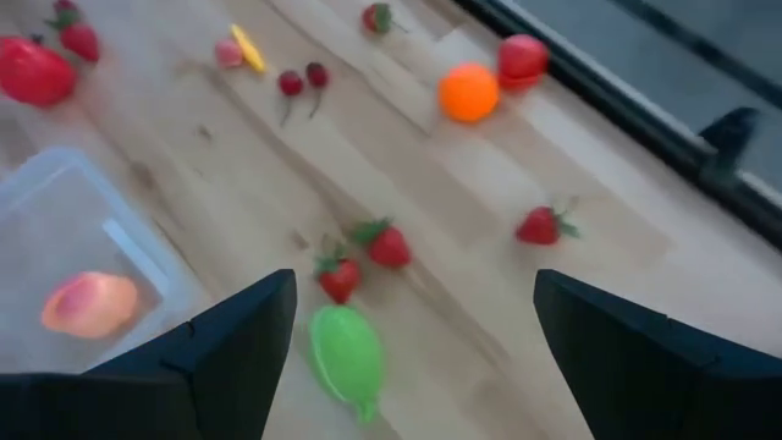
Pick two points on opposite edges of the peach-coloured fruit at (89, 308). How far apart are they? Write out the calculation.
Actual span: about 4.8 cm
Edges: (84, 338), (95, 273)
Span in pixels = sqrt((95 - 84)^2 + (338 - 273)^2) = 66 px
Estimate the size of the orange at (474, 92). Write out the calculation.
Actual span: about 5.1 cm
Edges: (439, 92), (499, 92)
Span in pixels = 499 - 439 = 60 px
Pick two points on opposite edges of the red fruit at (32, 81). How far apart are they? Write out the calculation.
Actual span: about 5.4 cm
Edges: (27, 103), (41, 46)
Span in pixels = sqrt((41 - 27)^2 + (103 - 46)^2) = 59 px
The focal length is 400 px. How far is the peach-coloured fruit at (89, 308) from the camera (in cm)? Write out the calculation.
Depth = focal length * actual span / span in pixels = 400 * 4.8 / 66 = 29.1 cm
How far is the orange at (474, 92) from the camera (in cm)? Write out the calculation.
Depth = focal length * actual span / span in pixels = 400 * 5.1 / 60 = 34.0 cm
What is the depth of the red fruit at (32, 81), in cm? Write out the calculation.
Depth = focal length * actual span / span in pixels = 400 * 5.4 / 59 = 36.6 cm
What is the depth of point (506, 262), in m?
0.325
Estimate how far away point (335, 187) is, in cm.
35.1
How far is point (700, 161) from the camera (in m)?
0.327
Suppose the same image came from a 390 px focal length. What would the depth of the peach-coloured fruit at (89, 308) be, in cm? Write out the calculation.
Depth = focal length * actual span / span in pixels = 390 * 4.8 / 66 = 28.4 cm
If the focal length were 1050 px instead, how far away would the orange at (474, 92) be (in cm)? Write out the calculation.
Depth = focal length * actual span / span in pixels = 1050 * 5.1 / 60 = 89.2 cm
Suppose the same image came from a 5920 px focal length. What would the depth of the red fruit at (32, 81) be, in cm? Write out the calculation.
Depth = focal length * actual span / span in pixels = 5920 * 5.4 / 59 = 541.8 cm
